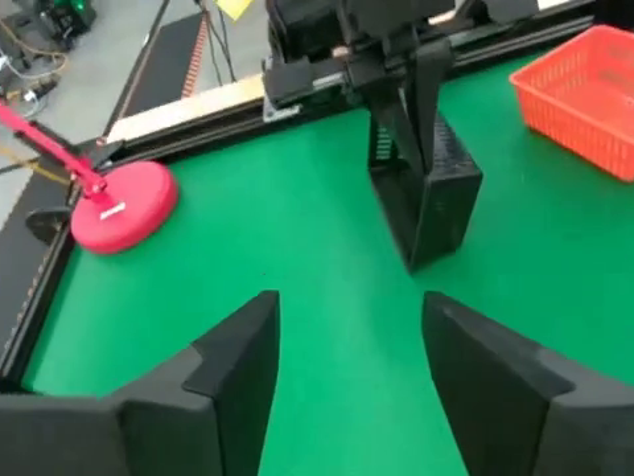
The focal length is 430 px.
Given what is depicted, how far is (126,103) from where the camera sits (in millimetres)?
2705

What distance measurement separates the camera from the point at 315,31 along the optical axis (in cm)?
50.9

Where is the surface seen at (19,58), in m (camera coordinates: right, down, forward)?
(-2.617, -1.571, 3.693)

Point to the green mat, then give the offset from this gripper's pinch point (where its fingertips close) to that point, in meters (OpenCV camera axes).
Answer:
(334, 251), offset (0.009, -0.006, 0.322)

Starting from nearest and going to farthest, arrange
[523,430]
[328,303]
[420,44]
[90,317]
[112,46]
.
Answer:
[523,430] < [420,44] < [328,303] < [90,317] < [112,46]

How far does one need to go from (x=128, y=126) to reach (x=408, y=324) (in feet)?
1.979

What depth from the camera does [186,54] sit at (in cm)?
290.2

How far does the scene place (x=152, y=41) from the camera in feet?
10.716

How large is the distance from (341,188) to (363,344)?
19.5 centimetres

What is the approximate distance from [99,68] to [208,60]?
3.912 feet

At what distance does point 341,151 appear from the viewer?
1.739 ft

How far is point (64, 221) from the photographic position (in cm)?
57.7

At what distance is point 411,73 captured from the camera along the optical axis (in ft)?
0.930

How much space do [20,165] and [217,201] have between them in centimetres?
273.2

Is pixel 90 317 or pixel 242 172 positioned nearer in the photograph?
pixel 90 317

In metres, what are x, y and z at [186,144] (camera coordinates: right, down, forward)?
(-0.190, -0.136, 0.622)

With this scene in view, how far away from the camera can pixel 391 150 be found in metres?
0.434

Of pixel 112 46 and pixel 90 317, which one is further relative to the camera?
pixel 112 46
